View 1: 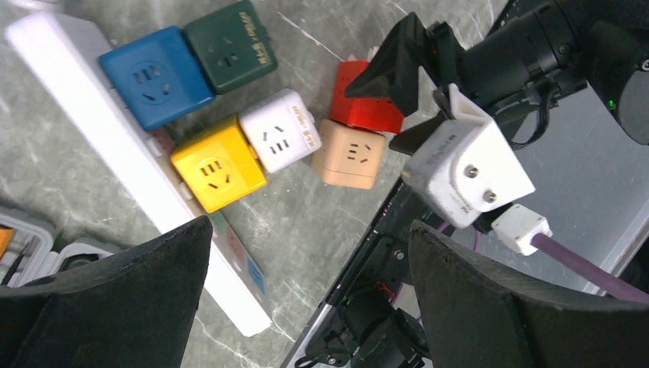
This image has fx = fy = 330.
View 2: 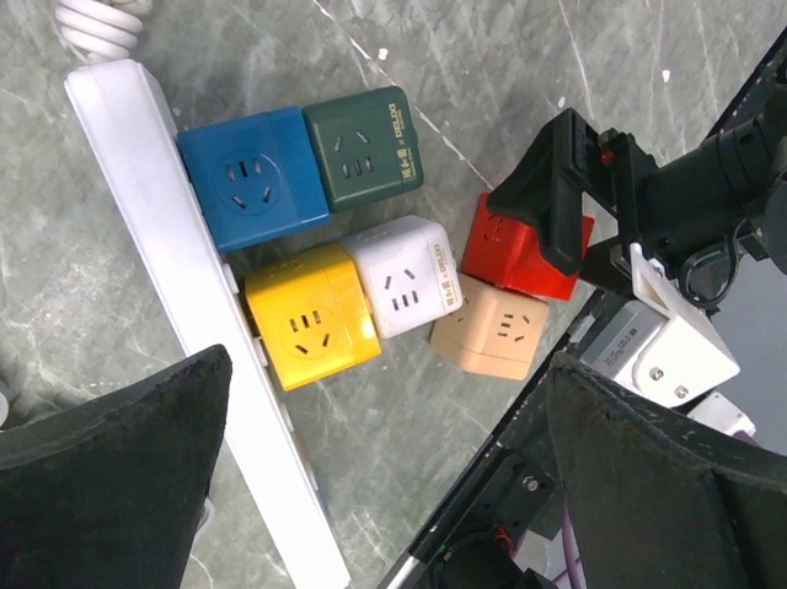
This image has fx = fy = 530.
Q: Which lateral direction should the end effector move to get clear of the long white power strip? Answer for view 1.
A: right
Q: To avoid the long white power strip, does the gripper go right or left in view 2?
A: right
